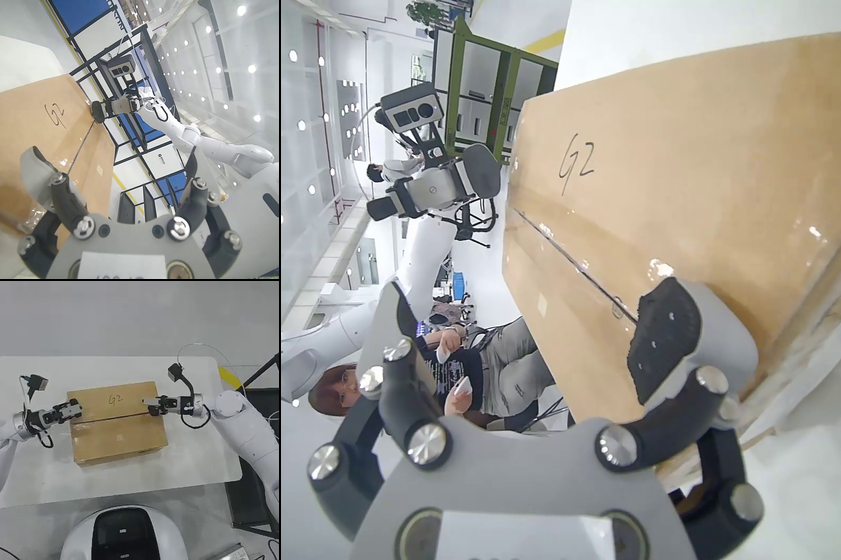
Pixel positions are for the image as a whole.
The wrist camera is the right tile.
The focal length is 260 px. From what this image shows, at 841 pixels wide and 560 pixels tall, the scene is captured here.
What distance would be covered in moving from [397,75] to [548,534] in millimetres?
7055

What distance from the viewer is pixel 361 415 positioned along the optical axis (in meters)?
0.07

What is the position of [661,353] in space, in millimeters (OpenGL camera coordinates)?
(32, -24, -84)

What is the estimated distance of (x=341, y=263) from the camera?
4.93 m

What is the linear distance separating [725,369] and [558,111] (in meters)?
0.20

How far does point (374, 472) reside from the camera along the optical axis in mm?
62

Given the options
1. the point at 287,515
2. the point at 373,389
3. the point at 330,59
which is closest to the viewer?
the point at 373,389

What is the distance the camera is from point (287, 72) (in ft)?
11.62

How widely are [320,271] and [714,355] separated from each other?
22.620 feet

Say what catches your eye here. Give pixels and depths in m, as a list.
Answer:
- box (682, 176): 0.103 m

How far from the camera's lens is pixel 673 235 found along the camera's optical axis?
108 millimetres

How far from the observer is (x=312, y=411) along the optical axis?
0.38 meters

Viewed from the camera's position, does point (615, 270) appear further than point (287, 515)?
No

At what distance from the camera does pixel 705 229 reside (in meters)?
0.10

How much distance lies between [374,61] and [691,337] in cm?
722.5

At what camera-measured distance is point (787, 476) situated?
213 millimetres

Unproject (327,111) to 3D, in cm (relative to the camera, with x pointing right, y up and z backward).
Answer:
(-506.7, 364.4, -456.6)

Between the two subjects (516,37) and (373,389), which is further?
(516,37)
